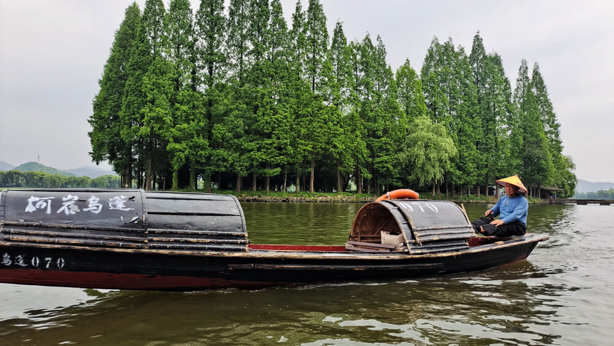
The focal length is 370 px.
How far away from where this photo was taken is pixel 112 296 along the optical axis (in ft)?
19.7

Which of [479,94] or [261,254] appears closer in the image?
[261,254]

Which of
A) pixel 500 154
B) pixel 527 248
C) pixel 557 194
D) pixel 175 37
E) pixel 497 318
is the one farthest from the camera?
pixel 557 194

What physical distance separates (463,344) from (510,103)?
198 ft

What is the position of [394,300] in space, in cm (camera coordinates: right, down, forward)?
(146, 213, 612)

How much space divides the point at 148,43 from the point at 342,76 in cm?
2152

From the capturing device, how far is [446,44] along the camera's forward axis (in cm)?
5175

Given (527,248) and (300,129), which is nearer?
(527,248)

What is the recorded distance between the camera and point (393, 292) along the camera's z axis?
659cm

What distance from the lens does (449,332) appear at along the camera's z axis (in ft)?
15.8

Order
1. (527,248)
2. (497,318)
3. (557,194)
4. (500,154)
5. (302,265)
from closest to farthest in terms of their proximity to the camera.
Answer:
(497,318) < (302,265) < (527,248) < (500,154) < (557,194)

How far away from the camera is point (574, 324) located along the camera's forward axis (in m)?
5.25

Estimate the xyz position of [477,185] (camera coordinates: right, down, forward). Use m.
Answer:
(24.30, 1.79, 52.12)

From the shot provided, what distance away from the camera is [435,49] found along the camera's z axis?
174 ft

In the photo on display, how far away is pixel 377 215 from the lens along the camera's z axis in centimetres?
962

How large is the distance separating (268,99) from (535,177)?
142 ft

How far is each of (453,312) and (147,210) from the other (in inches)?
197

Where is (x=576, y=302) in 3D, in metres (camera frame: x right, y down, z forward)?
(4.59, 2.21, 6.24)

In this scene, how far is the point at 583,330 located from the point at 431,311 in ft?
6.47

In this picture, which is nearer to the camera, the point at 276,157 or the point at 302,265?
the point at 302,265

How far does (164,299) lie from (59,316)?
1378 millimetres

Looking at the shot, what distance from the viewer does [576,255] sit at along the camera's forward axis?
34.7ft

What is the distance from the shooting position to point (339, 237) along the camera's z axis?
12.9 meters
